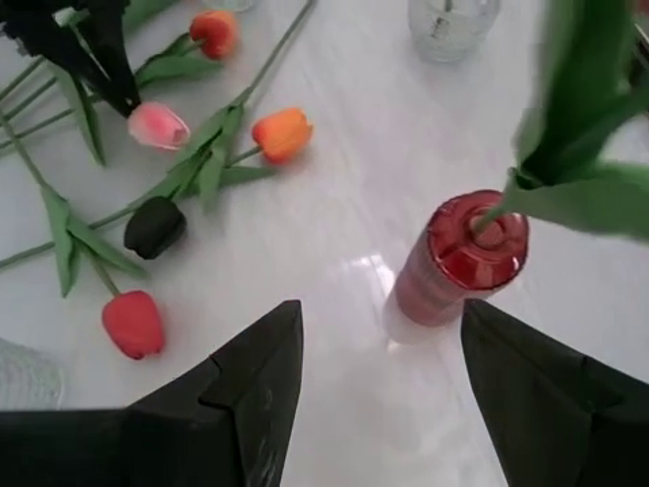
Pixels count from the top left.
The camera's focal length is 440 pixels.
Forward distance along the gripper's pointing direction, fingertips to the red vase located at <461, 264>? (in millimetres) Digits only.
97
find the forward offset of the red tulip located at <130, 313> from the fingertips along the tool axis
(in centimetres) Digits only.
15.2
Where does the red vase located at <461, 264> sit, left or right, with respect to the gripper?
right
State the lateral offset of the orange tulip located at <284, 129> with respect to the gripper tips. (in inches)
2.2 to the left
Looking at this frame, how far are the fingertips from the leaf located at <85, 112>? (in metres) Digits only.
0.346
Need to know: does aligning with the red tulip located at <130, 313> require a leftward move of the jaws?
yes
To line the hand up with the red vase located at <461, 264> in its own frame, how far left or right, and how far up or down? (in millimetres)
45 to the right, then 26 down
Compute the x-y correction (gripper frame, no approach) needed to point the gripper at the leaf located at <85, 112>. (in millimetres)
217 to the left, then 32 up
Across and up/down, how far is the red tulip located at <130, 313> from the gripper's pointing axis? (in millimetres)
148 to the left, then 84 down
